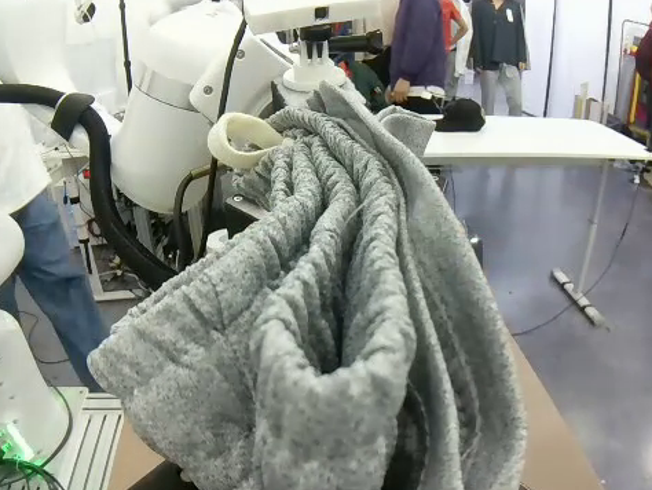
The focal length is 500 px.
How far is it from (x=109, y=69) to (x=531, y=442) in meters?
2.41

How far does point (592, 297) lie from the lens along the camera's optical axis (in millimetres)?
2242

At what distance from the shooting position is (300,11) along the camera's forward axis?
0.25 metres

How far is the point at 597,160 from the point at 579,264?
1022 millimetres

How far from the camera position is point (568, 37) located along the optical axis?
4376 millimetres

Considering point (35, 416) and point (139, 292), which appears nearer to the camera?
point (35, 416)

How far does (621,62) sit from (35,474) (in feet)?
16.05

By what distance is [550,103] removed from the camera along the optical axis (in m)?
4.81

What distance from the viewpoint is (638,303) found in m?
2.18

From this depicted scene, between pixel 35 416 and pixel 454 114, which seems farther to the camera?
pixel 454 114

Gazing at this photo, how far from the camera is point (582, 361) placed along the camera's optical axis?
1.85 meters

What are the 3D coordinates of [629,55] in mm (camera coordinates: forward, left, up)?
(3668, -2700, 1713)

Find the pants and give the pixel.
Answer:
(347, 370)

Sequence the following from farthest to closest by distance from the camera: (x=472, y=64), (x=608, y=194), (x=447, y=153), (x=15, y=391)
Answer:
1. (x=472, y=64)
2. (x=608, y=194)
3. (x=447, y=153)
4. (x=15, y=391)

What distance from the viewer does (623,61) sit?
3.73 metres

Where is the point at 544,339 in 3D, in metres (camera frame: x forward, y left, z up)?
(2.002, -0.946, -0.405)

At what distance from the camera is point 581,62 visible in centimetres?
427.8

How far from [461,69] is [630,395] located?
3.05 metres
